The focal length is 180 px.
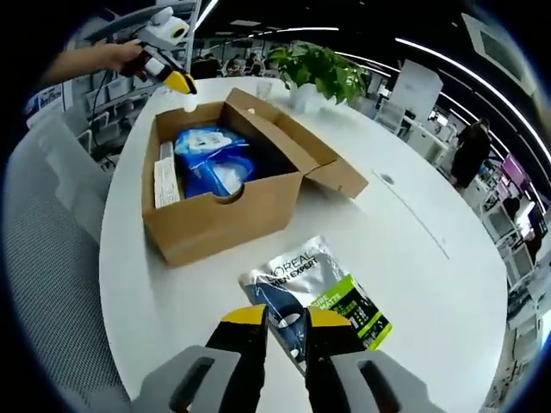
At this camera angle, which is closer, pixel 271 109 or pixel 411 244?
pixel 411 244

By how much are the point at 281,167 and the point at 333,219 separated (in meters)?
0.120

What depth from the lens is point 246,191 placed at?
0.504ft

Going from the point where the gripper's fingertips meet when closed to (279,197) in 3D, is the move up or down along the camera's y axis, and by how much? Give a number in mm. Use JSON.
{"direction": "up", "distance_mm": 79}

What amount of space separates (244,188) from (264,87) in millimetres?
722

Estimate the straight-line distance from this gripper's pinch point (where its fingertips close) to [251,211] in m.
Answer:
0.091

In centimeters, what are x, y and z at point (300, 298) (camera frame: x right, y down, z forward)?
(1.9, 8.5, 18.4)

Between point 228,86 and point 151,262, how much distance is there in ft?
3.660

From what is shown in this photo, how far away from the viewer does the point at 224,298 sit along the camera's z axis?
170mm

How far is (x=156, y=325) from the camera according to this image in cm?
13.0

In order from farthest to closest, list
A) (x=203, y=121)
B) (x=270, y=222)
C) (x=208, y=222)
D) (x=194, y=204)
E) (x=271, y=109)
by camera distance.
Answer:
(x=271, y=109)
(x=203, y=121)
(x=270, y=222)
(x=208, y=222)
(x=194, y=204)

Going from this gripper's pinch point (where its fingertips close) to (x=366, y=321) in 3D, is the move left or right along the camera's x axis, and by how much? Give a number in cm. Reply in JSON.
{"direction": "right", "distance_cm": 8.7}

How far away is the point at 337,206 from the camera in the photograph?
0.293 meters

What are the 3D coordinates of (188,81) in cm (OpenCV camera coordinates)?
(-16.1, -23.9, 21.2)

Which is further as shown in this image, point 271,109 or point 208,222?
point 271,109

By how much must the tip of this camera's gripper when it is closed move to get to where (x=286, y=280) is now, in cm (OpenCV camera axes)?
(-0.8, 1.1, 6.8)

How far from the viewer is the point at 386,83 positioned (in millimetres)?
3615

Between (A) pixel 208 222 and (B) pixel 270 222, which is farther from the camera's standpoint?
(B) pixel 270 222

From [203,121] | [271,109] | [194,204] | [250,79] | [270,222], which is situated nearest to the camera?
[194,204]

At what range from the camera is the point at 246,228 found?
19.5cm

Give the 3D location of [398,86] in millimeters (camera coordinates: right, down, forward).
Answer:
(3278, -3823, 3328)

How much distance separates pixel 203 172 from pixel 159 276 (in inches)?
5.38

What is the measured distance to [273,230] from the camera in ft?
0.750

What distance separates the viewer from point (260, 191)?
16.4cm

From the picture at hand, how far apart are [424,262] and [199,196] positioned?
353 millimetres

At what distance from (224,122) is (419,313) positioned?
499 mm

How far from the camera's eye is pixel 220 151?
0.755 feet
